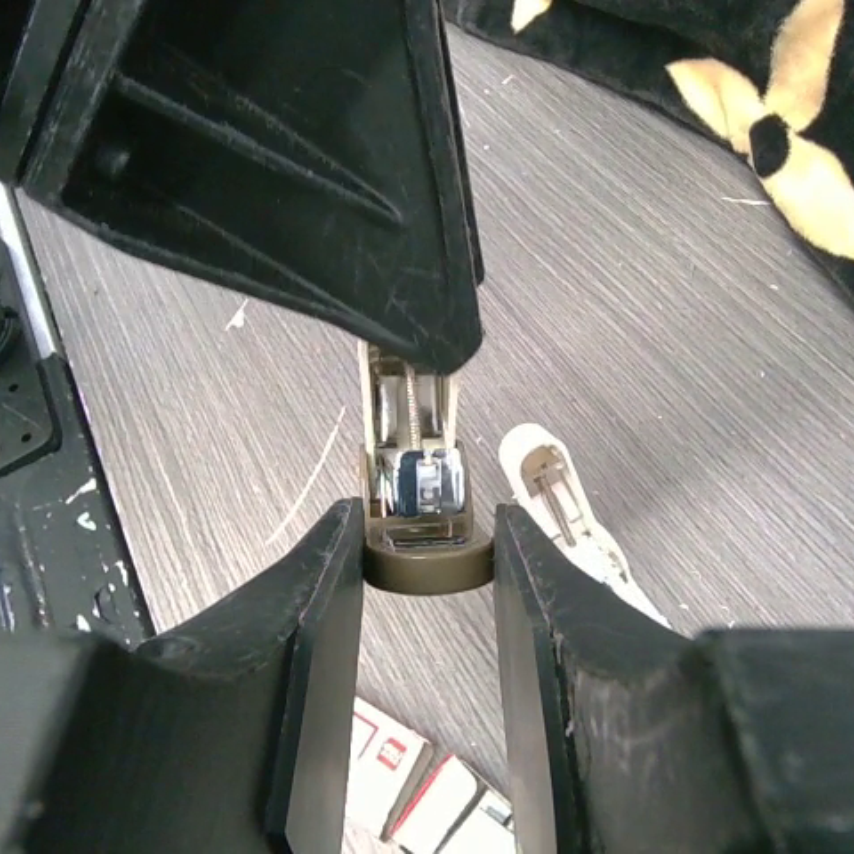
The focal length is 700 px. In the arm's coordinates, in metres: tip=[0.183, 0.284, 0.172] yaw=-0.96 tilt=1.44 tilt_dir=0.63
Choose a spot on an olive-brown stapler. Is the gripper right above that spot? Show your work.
Olive-brown stapler: pixel (417, 534)
Where the gripper would land: (430, 518)
Error right in the image: about 0.000 m
Error up in the image: about -0.009 m
Image right, in the arm's axes = (cos(yaw), sin(yaw)) = (cos(-0.96), sin(-0.96)) = (0.574, -0.819)
Image up, in the arm's axes = (-sin(yaw), cos(yaw)) = (0.819, 0.574)
Move = error right * image right + error up * image up = 0.000 * (0.574, -0.819) + (-0.009) * (0.819, 0.574) = (-0.007, -0.005) m
Target = tip + move = (0.183, 0.284) + (-0.007, -0.005) = (0.176, 0.279) m
Length of the move = sqrt((-0.007)^2 + (-0.005)^2) = 0.009 m
Lined up (within 0.02 m)? 0.009 < 0.02, so yes
